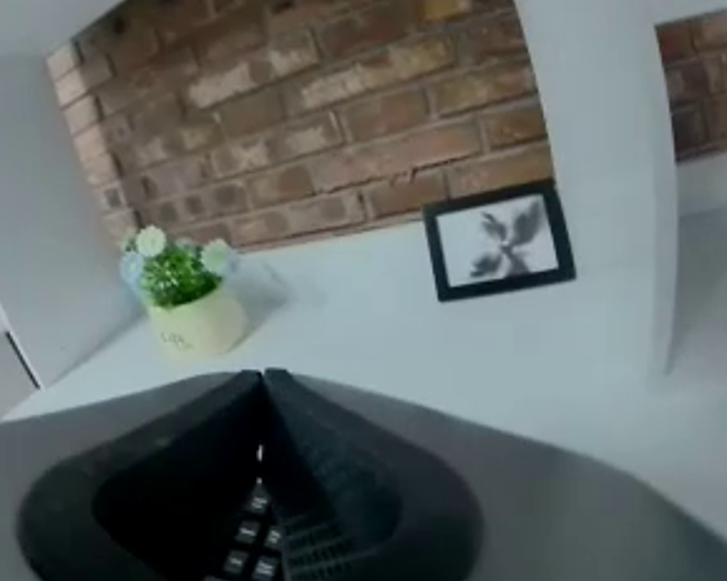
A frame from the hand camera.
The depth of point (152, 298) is 41.3 centimeters.
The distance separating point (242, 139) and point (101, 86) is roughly 30.4 centimeters.
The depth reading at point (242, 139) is 51.5 centimeters.
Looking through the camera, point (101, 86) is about 49.6 centimeters away.
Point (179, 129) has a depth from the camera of 52.1 centimeters.
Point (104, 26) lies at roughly 43.6 centimeters from the camera.
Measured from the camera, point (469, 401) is 33.0 centimeters away.
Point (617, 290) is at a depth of 37.2 centimeters.
